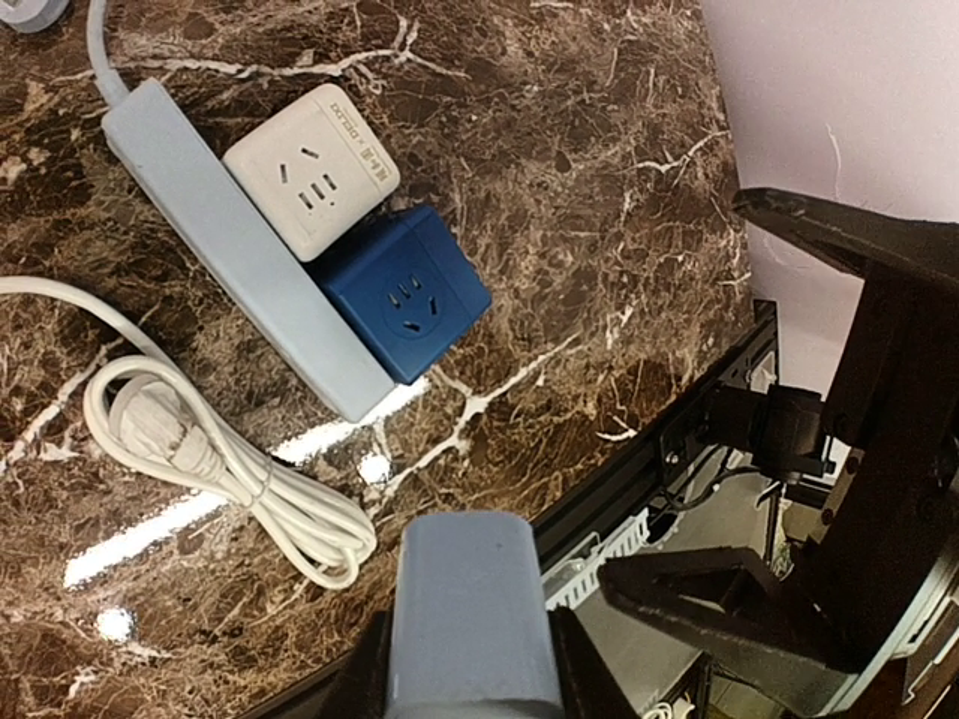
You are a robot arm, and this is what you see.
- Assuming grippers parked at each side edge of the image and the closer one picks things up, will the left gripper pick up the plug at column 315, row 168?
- yes
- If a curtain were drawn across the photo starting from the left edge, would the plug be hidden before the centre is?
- yes
